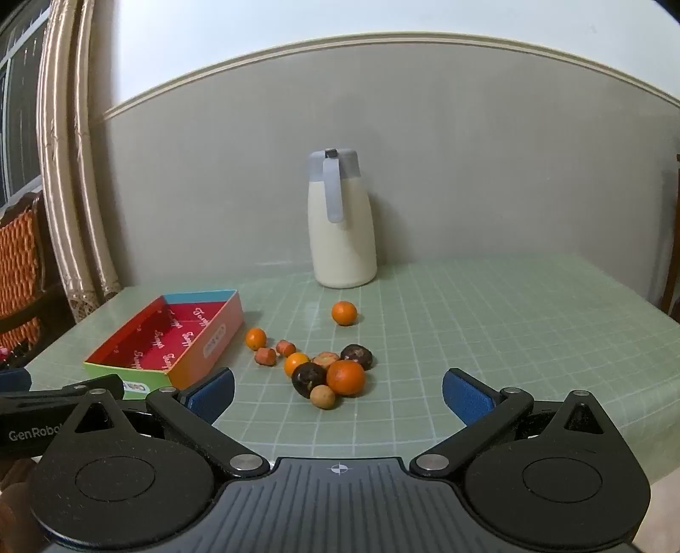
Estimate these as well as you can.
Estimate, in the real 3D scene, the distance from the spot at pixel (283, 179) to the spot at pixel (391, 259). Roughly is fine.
approx 0.31 meters
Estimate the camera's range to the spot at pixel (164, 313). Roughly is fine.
Close to 0.53 meters.
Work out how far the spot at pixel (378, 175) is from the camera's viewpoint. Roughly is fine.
It's roughly 0.68 meters from the lens.
